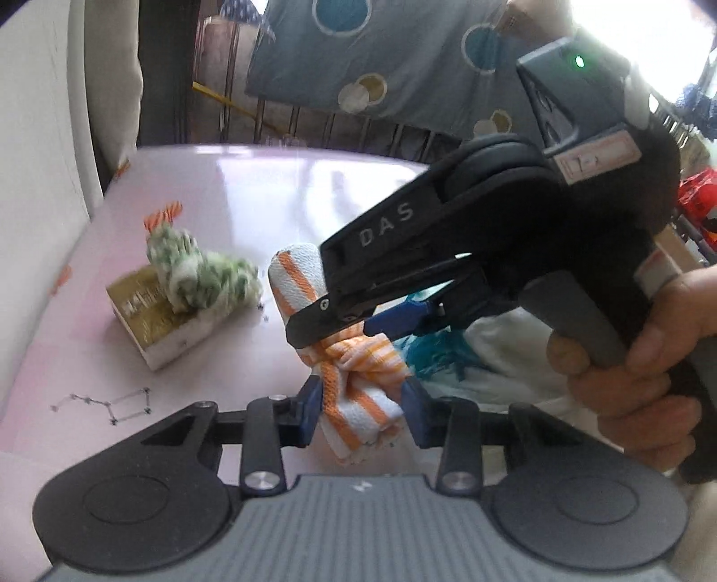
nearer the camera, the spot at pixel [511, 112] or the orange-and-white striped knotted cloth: the orange-and-white striped knotted cloth
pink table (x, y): [224, 188]
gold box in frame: yes
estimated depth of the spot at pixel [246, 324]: 0.241 m
